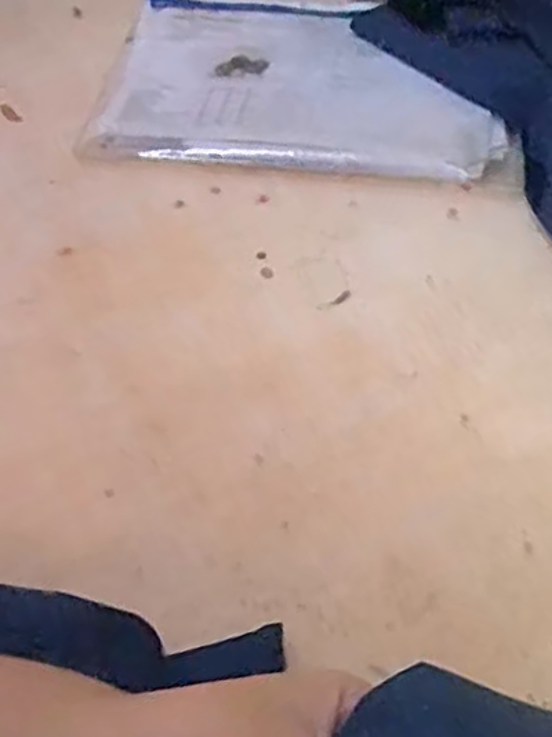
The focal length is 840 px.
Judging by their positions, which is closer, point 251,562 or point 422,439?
point 251,562

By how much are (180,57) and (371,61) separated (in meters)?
0.162

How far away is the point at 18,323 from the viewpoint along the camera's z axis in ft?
1.688

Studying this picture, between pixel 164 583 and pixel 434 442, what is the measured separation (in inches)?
6.52

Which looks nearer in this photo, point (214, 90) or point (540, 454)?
point (540, 454)

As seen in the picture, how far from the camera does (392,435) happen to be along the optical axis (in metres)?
0.467

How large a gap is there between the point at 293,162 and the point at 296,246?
91 mm

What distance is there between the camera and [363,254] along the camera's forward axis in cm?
55.8

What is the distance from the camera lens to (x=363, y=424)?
0.472 m

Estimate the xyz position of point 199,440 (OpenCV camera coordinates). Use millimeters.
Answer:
(-43, 40, 464)

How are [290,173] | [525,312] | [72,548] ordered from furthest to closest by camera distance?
1. [290,173]
2. [525,312]
3. [72,548]

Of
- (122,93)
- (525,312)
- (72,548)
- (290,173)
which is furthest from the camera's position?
(122,93)

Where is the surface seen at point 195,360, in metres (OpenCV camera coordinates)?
(-0.049, -0.005, 0.502)

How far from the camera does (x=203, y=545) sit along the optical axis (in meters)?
0.420

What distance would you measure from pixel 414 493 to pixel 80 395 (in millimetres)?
194

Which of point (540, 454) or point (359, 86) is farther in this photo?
point (359, 86)

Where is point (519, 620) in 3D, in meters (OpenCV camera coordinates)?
(0.113, 0.117, 0.395)

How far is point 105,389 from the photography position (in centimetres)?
47.9

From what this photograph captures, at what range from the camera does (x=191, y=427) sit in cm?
47.0

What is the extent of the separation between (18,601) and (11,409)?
0.123 meters

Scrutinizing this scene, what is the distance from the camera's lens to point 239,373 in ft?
1.628

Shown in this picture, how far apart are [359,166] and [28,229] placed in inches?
9.53

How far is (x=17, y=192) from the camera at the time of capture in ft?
1.955
